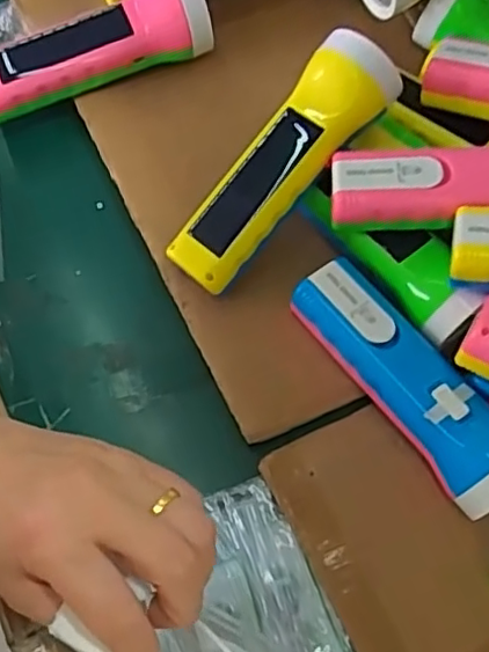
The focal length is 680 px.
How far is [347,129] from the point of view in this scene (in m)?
0.398

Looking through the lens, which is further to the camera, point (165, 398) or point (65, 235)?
point (65, 235)

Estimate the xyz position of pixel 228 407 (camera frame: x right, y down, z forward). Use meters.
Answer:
(-0.010, 0.049, 0.408)

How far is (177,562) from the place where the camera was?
0.255 metres

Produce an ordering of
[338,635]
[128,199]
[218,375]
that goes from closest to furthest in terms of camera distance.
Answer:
[338,635], [218,375], [128,199]

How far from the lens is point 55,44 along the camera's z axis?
1.519ft

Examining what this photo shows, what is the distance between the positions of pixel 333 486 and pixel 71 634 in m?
0.178

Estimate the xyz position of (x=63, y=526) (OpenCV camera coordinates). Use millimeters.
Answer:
(-68, 75, 247)

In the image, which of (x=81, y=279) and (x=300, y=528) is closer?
(x=300, y=528)

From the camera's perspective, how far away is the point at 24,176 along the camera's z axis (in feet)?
1.581

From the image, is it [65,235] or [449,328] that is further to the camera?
[65,235]

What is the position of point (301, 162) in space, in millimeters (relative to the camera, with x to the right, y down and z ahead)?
(32, -91, 395)

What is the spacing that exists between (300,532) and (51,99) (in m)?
0.328

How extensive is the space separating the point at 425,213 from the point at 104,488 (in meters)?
0.238

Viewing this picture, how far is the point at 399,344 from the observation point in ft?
1.275

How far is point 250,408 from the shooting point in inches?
15.95

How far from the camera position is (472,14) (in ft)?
1.545

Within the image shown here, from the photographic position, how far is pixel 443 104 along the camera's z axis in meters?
0.442

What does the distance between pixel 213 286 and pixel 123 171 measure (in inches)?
4.85

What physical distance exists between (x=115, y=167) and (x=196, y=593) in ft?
0.992

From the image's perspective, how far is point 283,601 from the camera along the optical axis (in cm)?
37.6

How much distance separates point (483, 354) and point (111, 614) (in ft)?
0.746

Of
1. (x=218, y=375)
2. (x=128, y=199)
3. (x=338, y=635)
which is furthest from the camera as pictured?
(x=128, y=199)
